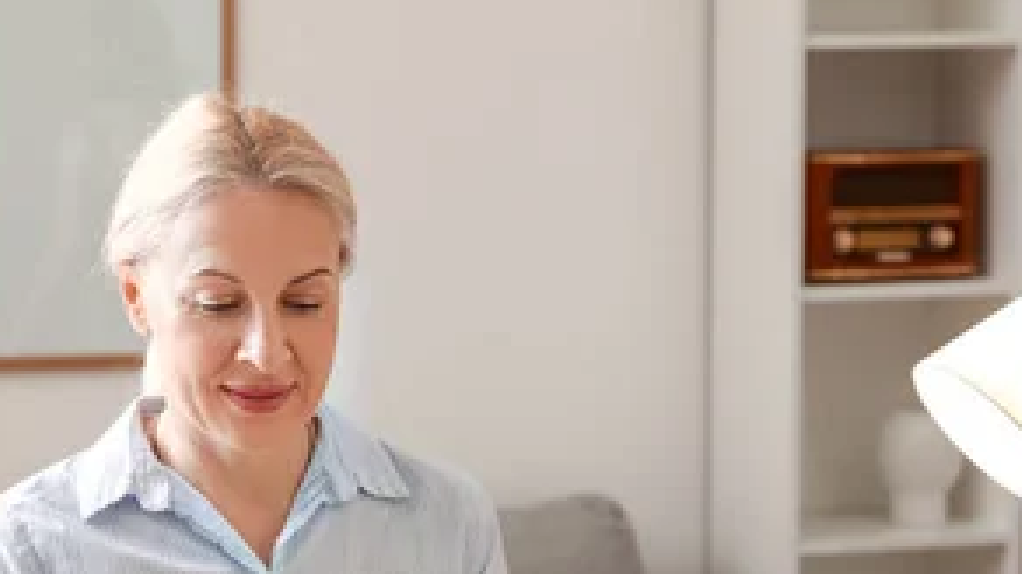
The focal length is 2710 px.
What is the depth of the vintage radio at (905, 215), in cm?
461.3
